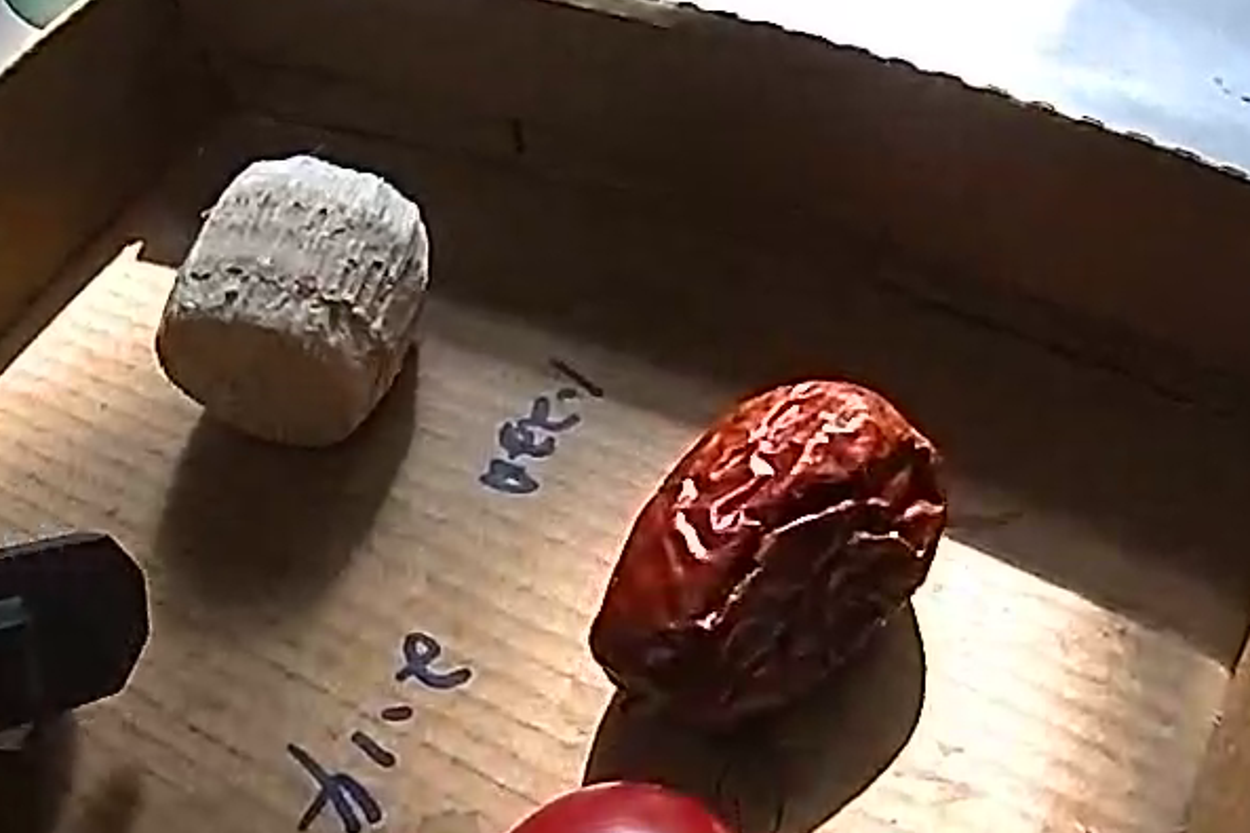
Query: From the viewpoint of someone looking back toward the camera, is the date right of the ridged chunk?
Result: no
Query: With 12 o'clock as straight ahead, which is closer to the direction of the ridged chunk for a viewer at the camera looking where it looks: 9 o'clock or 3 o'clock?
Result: 9 o'clock
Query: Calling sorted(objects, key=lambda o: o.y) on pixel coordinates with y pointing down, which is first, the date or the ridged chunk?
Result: the ridged chunk
